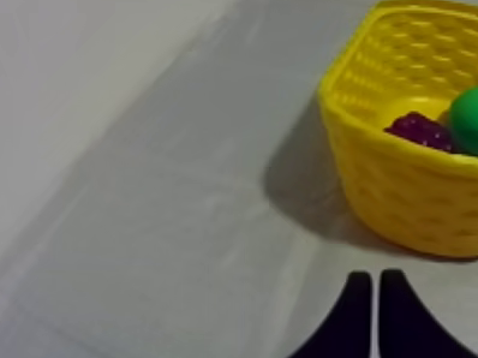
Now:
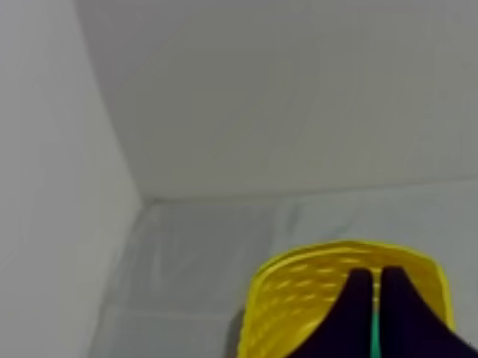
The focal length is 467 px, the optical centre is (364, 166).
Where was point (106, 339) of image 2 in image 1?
[171, 78]
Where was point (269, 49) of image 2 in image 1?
out of view
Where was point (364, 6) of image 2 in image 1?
out of view
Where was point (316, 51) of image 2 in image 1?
out of view
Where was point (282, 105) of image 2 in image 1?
out of view
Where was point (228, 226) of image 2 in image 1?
[337, 20]
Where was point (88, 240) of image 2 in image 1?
out of view
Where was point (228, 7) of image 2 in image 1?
out of view
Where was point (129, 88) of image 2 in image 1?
out of view
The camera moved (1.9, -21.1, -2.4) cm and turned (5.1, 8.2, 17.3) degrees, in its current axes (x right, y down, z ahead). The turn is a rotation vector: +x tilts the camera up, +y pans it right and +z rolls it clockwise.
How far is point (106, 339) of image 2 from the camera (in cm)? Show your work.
Same point in image 1: (171, 78)
Lens distortion: too large to triangulate
Depth by eye ≈ 53.0 cm
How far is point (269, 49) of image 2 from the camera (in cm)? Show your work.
Same point in image 1: out of view, so can't triangulate
Depth by eye ≈ 59.7 cm
